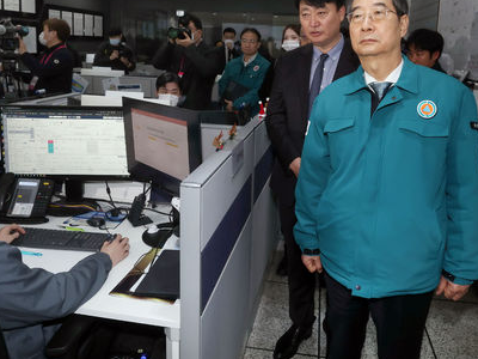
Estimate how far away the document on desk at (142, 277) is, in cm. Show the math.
Edges: (110, 291), (179, 291)
Actual size ≈ 22.0 cm
Size in pixels = 179 − 110 = 69 px
Focal length ≈ 430 px
Depth = focal length × actual size ÷ size in pixels = 430 × 22.0 ÷ 69 = 137.1 cm
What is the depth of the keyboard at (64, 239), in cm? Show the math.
Edges: (21, 234), (112, 239)
Actual size ≈ 34.6 cm
Size in pixels = √((112 − 21)² + (239 − 234)²) = 91 px
Depth = focal length × actual size ÷ size in pixels = 430 × 34.6 ÷ 91 = 163.5 cm
